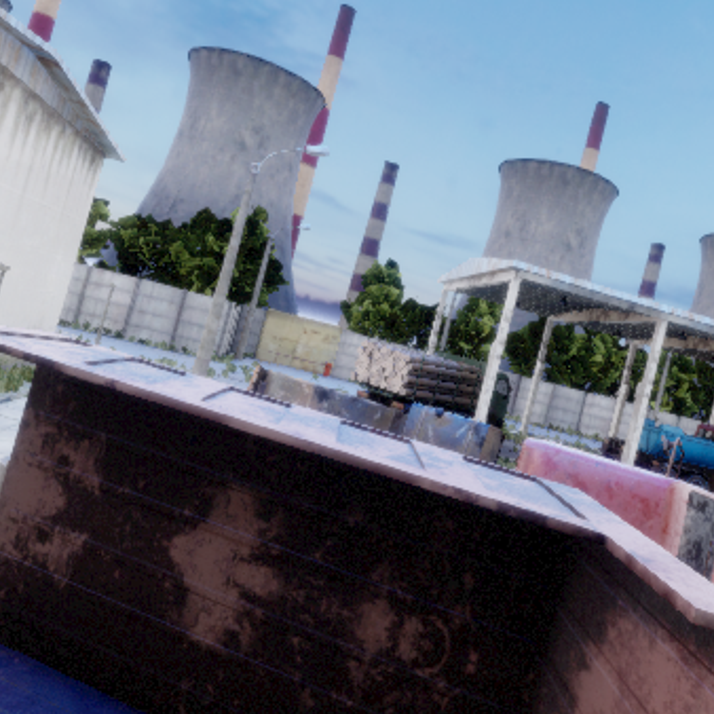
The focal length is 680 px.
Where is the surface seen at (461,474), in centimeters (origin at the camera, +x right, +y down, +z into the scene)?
(76, 81, 469)

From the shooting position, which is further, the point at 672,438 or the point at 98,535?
the point at 672,438

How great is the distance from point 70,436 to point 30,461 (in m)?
0.54

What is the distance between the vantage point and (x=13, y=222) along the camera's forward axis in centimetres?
2057

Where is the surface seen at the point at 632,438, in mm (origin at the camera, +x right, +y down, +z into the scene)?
(12052, 3531, 28018)

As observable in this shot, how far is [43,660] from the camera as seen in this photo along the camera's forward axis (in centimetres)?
711

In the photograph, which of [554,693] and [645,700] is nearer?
[645,700]

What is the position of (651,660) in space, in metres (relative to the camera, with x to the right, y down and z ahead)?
(1.62, 1.65, 3.57)

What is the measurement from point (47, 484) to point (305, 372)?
43940 millimetres

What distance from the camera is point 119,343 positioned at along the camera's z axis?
4005cm

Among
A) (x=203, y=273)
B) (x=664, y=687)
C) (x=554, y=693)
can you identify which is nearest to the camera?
(x=664, y=687)

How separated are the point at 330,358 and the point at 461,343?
11416mm

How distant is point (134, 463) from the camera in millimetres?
6869

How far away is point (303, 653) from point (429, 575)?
1339 millimetres

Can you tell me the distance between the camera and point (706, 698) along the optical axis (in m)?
3.02

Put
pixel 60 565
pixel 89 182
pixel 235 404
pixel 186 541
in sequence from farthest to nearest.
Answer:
1. pixel 89 182
2. pixel 60 565
3. pixel 186 541
4. pixel 235 404

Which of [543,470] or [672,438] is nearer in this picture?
[543,470]

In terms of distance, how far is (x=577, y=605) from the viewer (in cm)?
470

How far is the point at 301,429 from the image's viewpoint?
4.98 meters

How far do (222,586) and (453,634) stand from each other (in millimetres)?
2146

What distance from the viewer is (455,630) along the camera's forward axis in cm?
550

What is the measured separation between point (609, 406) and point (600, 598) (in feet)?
180

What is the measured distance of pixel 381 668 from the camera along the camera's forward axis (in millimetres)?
5732
